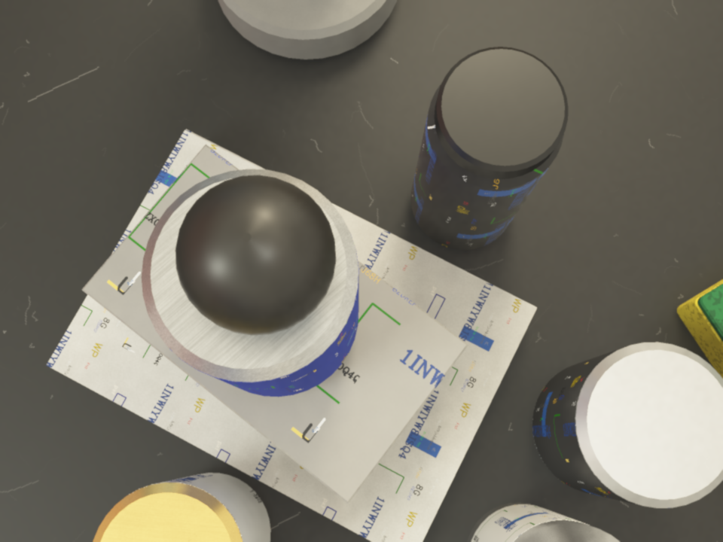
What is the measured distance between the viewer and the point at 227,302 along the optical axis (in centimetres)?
25.4

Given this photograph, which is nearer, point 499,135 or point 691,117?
point 499,135

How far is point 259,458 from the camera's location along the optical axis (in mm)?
468

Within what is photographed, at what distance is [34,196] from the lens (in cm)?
52.7

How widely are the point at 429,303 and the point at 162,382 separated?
151 millimetres

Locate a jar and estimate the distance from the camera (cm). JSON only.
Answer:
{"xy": [486, 145], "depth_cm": 37.4}

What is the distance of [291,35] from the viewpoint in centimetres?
51.3

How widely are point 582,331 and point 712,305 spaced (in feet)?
0.240

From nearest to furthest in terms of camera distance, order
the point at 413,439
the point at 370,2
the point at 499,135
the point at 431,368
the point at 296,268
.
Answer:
1. the point at 296,268
2. the point at 499,135
3. the point at 431,368
4. the point at 413,439
5. the point at 370,2

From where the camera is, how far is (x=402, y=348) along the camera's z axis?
403mm

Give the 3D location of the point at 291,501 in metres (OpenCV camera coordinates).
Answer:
(-0.039, 0.129, 0.495)

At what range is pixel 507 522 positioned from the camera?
43.0cm

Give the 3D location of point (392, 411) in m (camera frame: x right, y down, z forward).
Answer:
(0.014, 0.063, 0.397)

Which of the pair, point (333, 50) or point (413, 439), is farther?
point (333, 50)

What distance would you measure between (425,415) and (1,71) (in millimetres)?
331

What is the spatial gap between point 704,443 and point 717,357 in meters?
0.116

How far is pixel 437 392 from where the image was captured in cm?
47.4

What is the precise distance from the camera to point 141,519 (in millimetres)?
375
